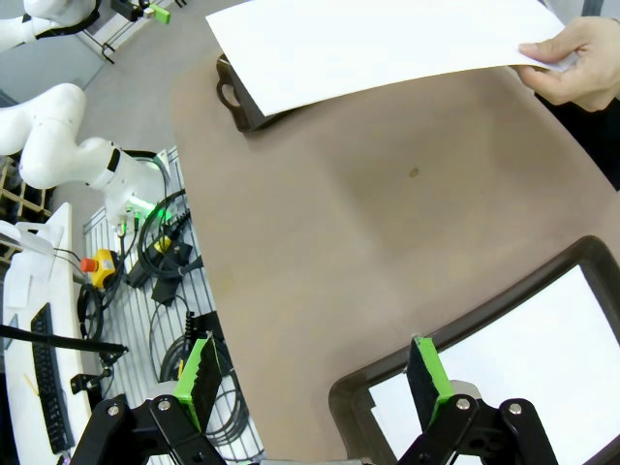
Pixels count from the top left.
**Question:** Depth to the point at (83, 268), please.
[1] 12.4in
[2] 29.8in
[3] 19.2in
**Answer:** [2]

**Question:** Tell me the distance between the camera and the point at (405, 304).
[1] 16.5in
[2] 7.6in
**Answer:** [1]

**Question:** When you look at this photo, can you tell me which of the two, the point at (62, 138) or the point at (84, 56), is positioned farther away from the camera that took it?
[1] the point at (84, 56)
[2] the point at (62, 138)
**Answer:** [1]

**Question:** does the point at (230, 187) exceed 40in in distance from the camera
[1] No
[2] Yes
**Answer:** [1]

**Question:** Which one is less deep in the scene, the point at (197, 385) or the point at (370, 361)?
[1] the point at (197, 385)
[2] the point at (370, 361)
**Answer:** [1]

